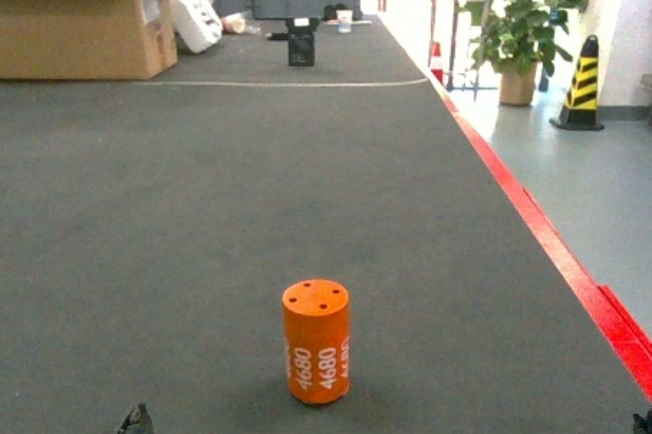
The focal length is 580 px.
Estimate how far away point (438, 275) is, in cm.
57.2
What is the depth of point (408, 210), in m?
0.726
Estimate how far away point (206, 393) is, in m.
0.413
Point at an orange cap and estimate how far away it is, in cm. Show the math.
Location: (318, 341)
Edge pixels: (315, 279), (315, 404)
Size in the image = 404 − 279 = 125 px
True size ≈ 8.7 cm
Distance = focal length × true size ÷ size in the image = 580 × 8.7 ÷ 125 = 40.4 cm
